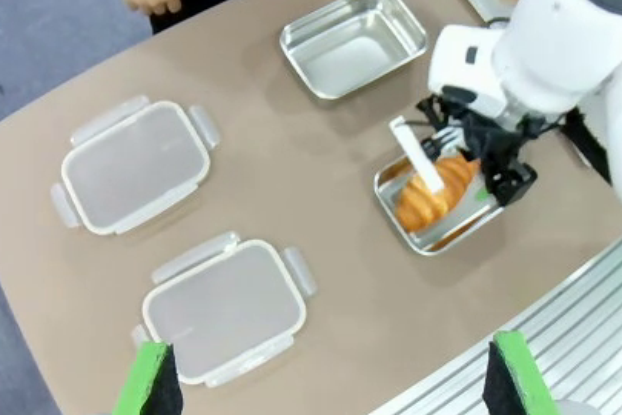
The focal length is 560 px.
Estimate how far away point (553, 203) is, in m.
0.756
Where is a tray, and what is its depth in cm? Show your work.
Pixel: (366, 34)
Edges: (295, 71), (410, 13)
Apparent size = √((410 − 295)² + (71 − 13)²) = 129 px
Physical size ≈ 18.3 cm
Depth = focal length × physical size ÷ apparent size = 560 × 18.3 ÷ 129 = 79.4 cm
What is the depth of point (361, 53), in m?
0.785
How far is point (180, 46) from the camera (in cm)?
76.0
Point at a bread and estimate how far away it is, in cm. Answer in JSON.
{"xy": [420, 208], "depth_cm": 69.2}
